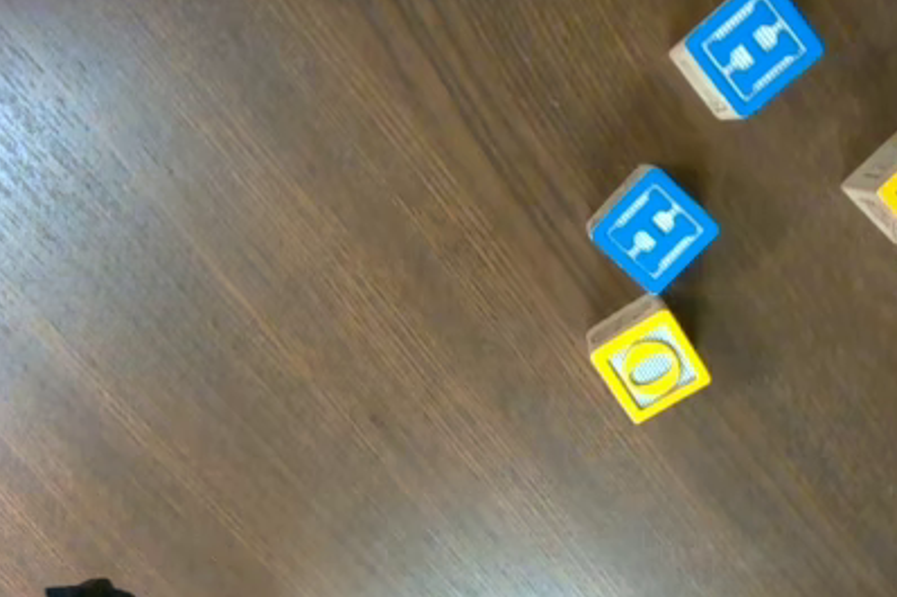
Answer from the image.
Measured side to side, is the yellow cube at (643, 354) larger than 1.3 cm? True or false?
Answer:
True.
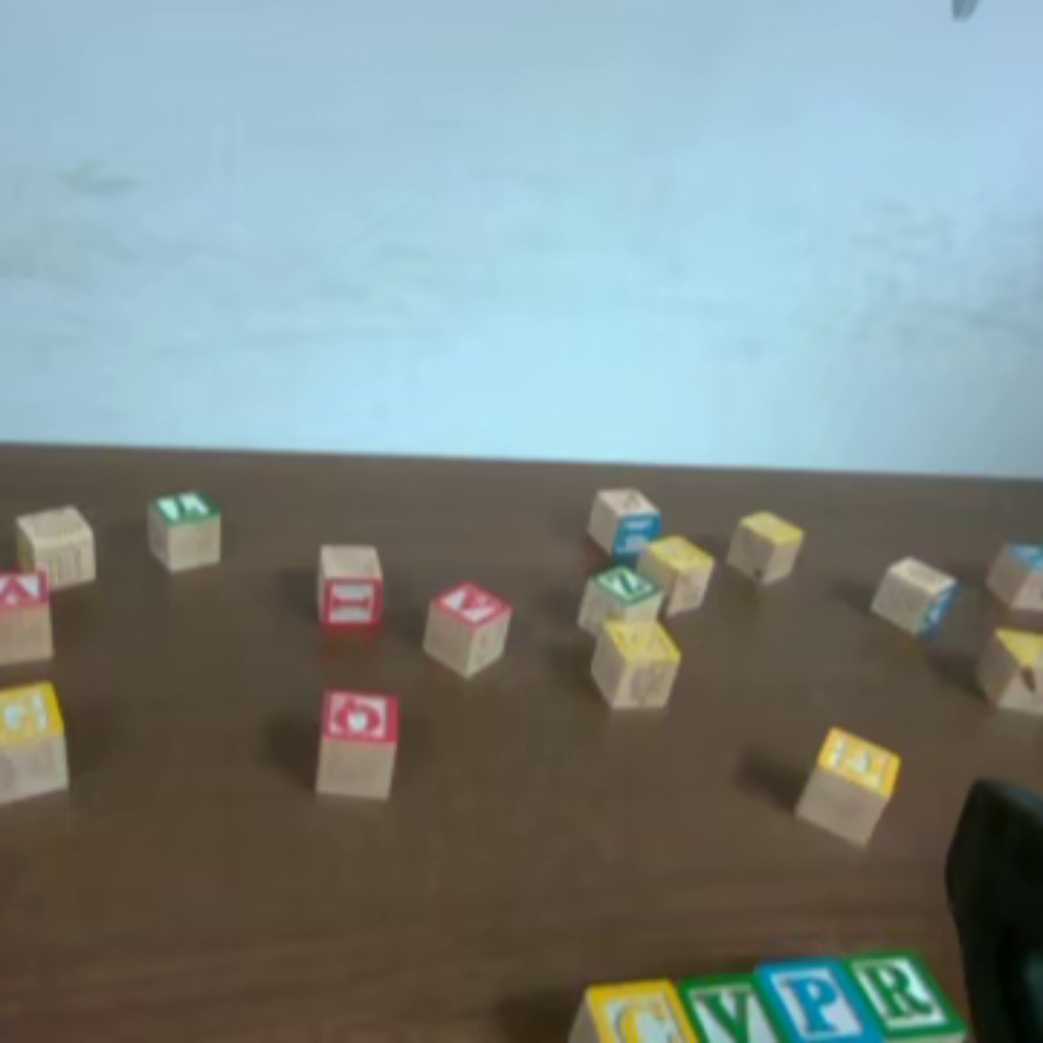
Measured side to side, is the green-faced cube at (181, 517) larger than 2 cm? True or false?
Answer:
True.
